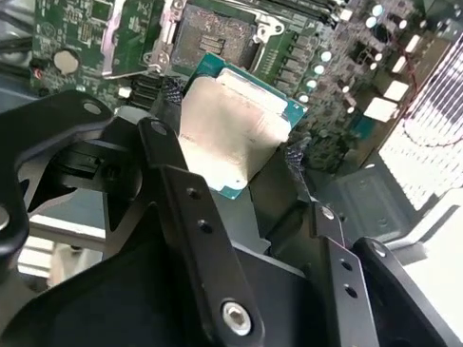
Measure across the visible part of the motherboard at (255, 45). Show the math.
Real span ~ 29.7 cm
Edges: (35, 31), (394, 54)
Apparent span = sqrt((394 - 35)**2 + (54 - 31)**2) = 360 px
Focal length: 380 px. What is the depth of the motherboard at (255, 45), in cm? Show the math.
Distance from the camera = focal length * real span / apparent span = 380 * 29.7 / 360 = 31.4 cm
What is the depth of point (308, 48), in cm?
31.0
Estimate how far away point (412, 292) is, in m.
0.098
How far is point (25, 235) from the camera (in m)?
0.063
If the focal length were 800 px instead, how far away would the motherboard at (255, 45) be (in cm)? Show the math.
Distance from the camera = focal length * real span / apparent span = 800 * 29.7 / 360 = 66.0 cm
